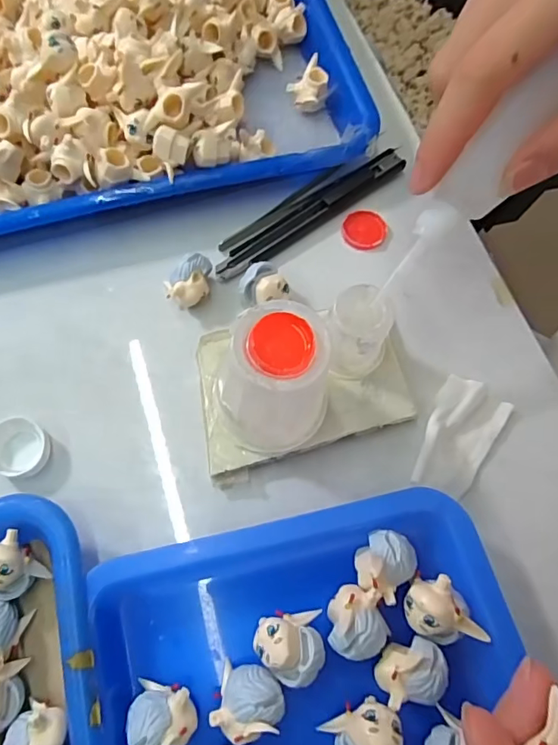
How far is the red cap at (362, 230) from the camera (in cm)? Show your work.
Edges: (341, 230), (389, 230)
True size across the view: about 2.8 cm
Apparent size = 389 - 341 = 48 px
Focal length: about 480 px
Depth = focal length * true size / apparent size = 480 * 2.8 / 48 = 28.0 cm
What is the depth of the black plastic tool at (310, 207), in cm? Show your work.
Edges: (215, 271), (396, 151)
True size across the view: about 13.0 cm
Apparent size = sqrt((396 - 215)^2 + (271 - 151)^2) = 217 px
Depth = focal length * true size / apparent size = 480 * 13.0 / 217 = 28.8 cm
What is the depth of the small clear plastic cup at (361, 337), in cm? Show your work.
Edges: (361, 284), (361, 380)
True size across the view: about 4.7 cm
Apparent size = 380 - 284 = 96 px
Depth = focal length * true size / apparent size = 480 * 4.7 / 96 = 23.5 cm
